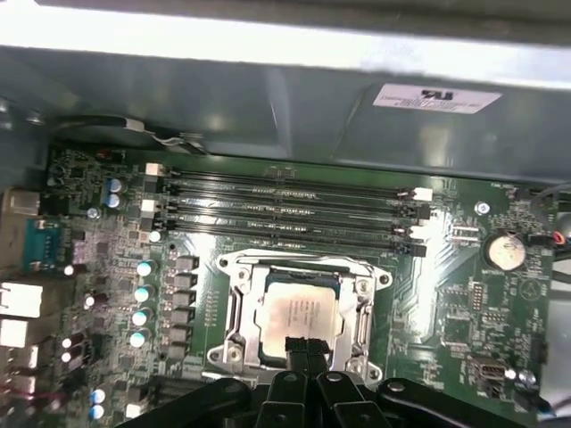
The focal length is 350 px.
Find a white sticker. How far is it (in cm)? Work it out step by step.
Position in the image: (447, 100)
Edge pixels: (378, 94), (490, 104)
Apparent size = √((490 - 378)² + (104 - 94)²) = 112 px
Physical size ≈ 3.1 cm
Depth = focal length · physical size / apparent size = 350 · 3.1 / 112 = 9.7 cm
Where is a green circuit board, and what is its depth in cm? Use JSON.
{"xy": [455, 309], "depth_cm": 20.7}
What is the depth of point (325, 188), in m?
0.21
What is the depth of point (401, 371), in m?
0.21
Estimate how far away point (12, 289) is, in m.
0.19
